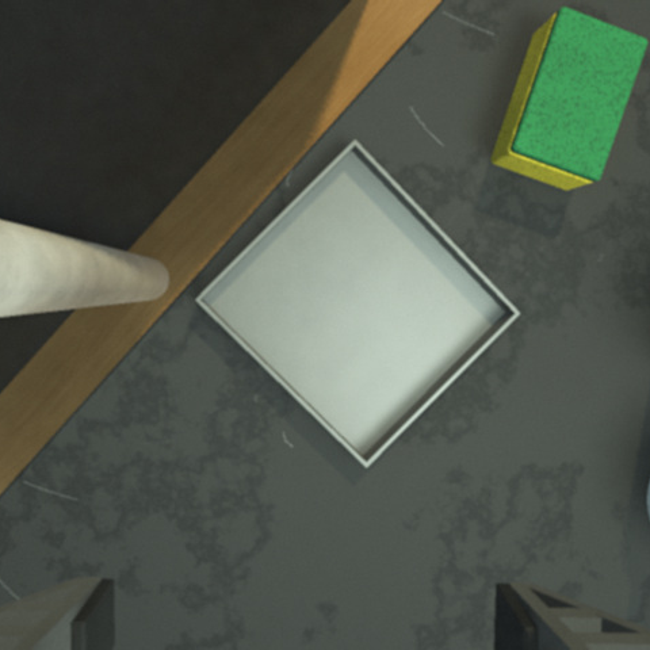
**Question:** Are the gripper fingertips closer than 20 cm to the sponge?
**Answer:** no

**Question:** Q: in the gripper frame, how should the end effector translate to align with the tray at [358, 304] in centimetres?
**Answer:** right 3.3 cm and up 4.9 cm

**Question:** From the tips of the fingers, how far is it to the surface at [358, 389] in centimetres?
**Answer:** approximately 26.7 cm

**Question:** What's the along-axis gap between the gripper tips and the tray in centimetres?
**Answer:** approximately 26.4 cm

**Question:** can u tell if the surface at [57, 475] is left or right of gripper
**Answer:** left

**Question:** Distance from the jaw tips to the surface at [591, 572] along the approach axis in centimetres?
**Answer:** approximately 28.0 cm

